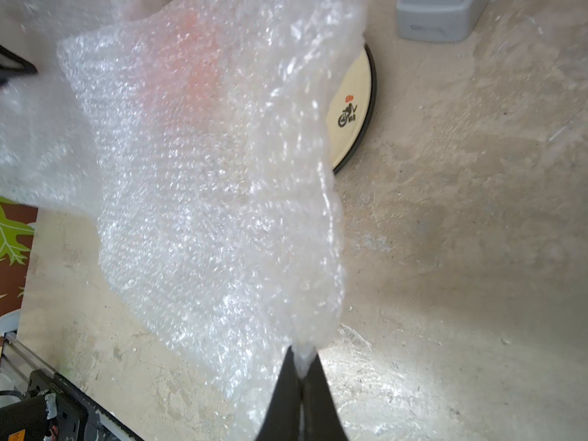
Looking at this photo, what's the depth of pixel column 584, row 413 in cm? 12.7 centimetres
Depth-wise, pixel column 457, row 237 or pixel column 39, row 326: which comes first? pixel column 457, row 237
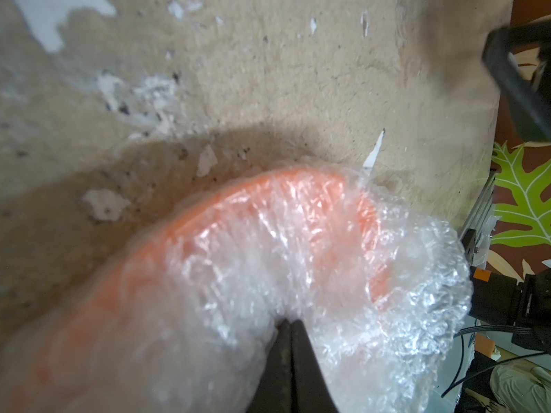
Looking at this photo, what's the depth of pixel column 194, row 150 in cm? 6.6 centimetres
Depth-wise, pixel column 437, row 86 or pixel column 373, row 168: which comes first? pixel column 373, row 168
